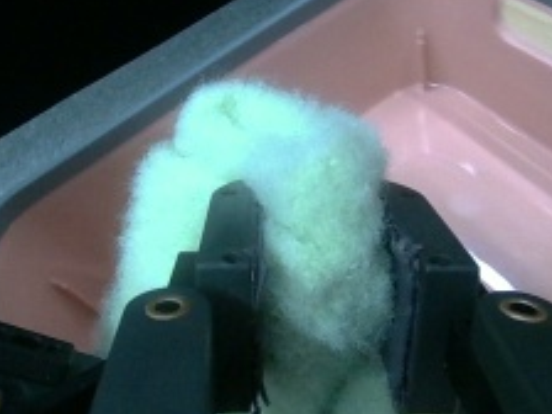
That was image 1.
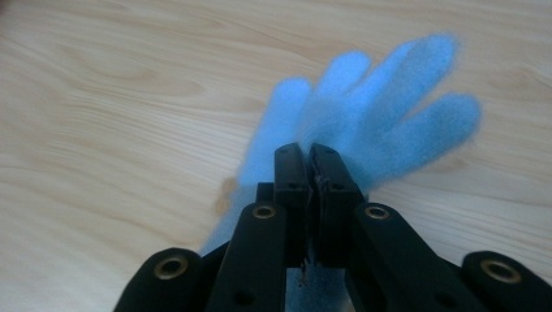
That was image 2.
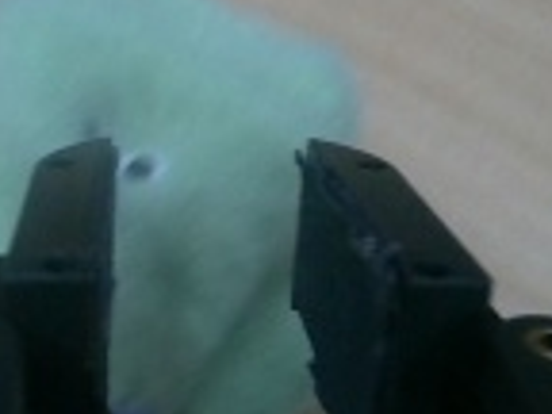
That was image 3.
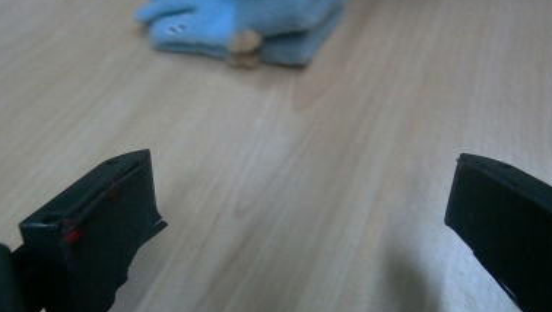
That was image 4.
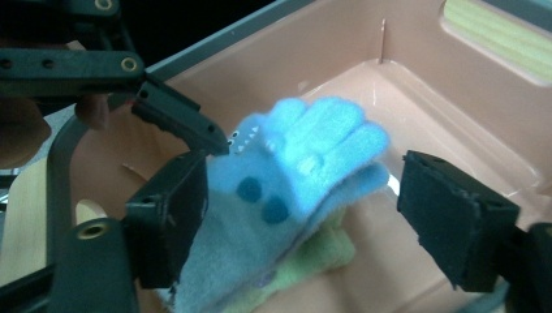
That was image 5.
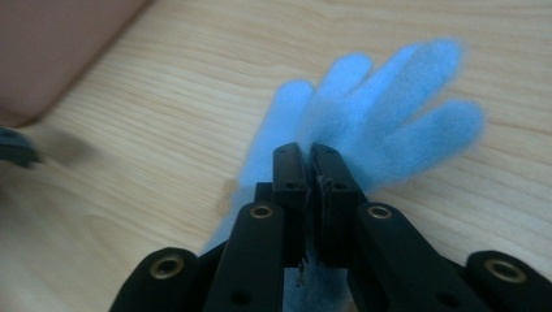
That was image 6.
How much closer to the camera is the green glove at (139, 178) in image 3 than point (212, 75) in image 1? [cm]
14.0 cm
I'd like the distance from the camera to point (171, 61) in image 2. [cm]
around 21.5 cm
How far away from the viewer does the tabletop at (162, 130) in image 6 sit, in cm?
around 17.2 cm
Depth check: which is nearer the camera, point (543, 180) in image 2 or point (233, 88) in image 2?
point (543, 180) in image 2
